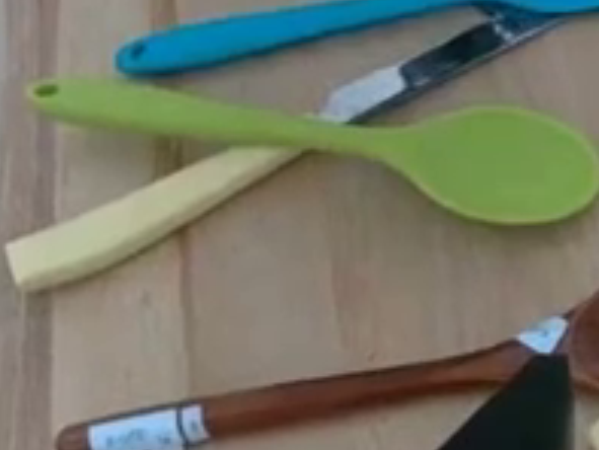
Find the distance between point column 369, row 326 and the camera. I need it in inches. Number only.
12.2
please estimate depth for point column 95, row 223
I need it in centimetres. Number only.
34.7
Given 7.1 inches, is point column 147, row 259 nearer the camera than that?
no
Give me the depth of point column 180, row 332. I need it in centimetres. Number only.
33.1
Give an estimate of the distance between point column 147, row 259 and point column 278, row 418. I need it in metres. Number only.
0.079
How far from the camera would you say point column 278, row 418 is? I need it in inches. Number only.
11.8
